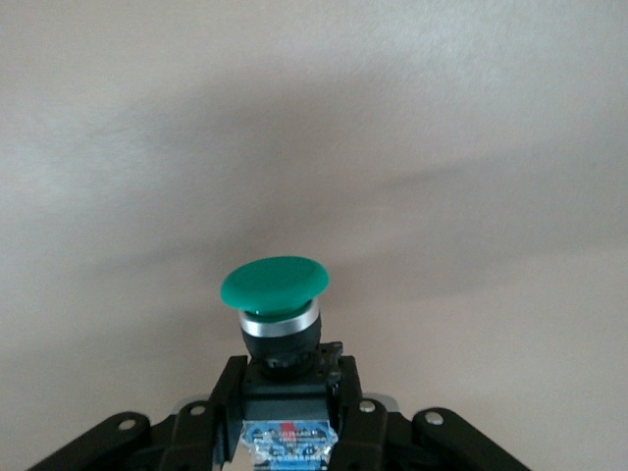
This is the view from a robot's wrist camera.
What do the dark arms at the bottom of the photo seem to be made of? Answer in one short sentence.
They seem to be made of black plastic held with metal screws.
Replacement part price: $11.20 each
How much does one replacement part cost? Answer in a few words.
$11.20 each
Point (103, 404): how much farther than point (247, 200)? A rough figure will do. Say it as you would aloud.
Eight centimetres.
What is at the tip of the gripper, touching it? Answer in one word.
Button
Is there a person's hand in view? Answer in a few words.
No, no hand is visible.
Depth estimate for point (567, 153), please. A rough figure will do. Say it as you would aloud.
Nineteen centimetres.
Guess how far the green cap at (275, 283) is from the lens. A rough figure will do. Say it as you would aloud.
Thirteen centimetres.
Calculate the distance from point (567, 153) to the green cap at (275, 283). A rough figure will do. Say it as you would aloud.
Seventeen centimetres.
